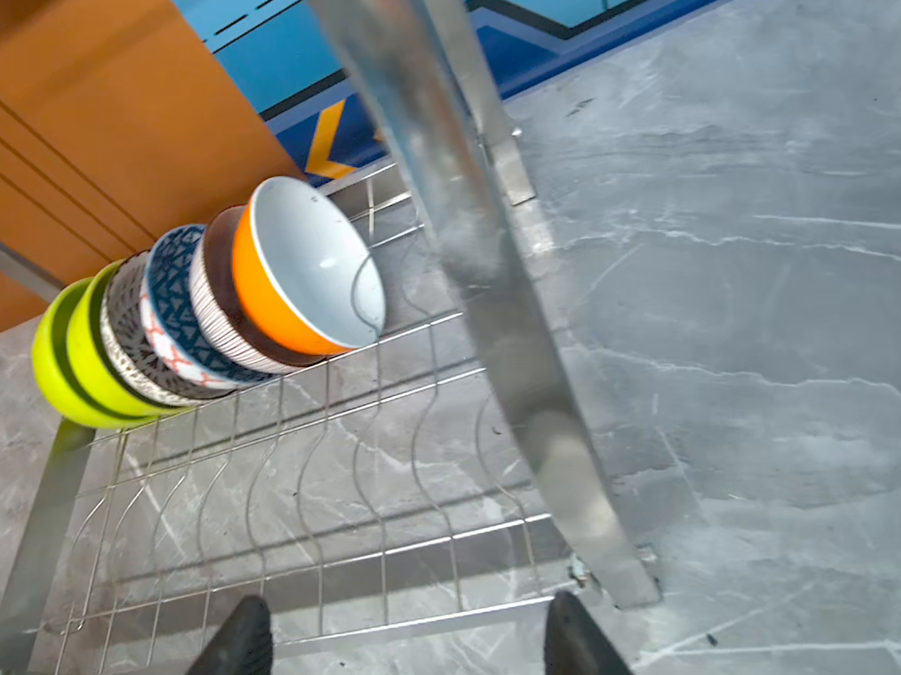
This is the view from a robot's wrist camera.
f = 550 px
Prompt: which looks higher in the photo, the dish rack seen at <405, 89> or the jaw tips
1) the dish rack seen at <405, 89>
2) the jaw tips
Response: 1) the dish rack seen at <405, 89>

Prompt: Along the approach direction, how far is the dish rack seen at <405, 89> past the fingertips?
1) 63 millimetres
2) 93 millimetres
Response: 1) 63 millimetres

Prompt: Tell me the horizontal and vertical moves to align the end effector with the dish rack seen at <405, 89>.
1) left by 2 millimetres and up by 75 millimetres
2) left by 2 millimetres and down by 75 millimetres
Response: 1) left by 2 millimetres and up by 75 millimetres

